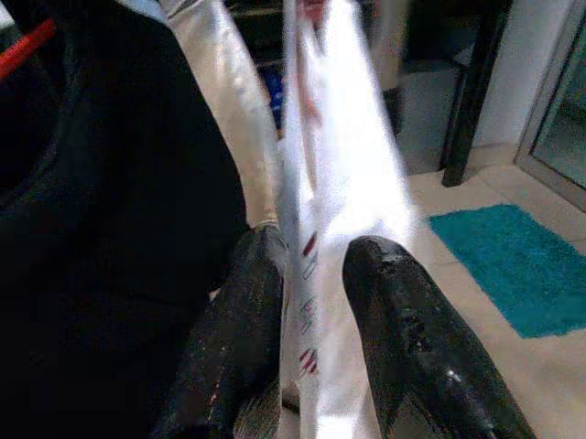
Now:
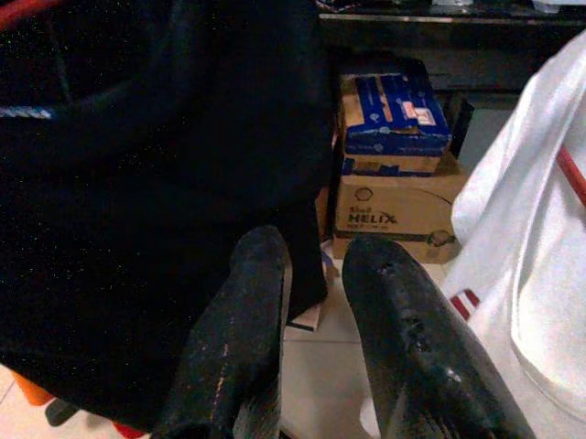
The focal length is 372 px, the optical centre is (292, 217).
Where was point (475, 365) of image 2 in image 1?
on the gripper
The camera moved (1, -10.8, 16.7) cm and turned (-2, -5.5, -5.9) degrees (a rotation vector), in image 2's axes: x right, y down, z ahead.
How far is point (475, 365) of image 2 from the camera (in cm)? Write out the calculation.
Match in image 1: it moves with the camera, so can't triangulate
Depth ≈ 5.6 cm
